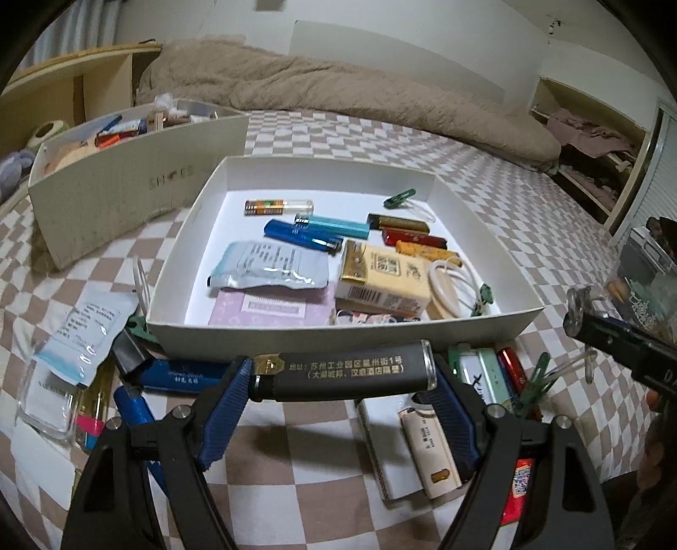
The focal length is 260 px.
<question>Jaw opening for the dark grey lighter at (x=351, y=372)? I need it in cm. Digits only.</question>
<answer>2.0</answer>
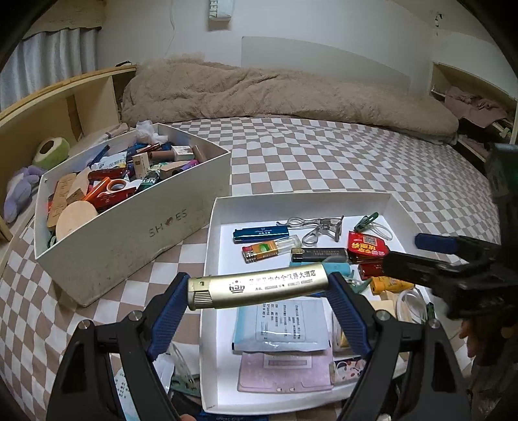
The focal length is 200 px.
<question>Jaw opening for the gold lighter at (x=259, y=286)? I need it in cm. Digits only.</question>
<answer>1.8</answer>
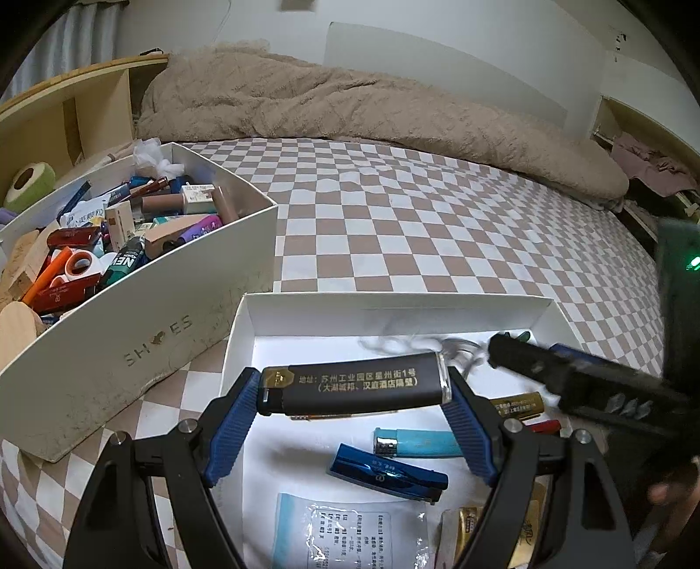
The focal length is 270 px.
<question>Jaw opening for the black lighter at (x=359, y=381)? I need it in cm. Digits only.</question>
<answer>2.2</answer>
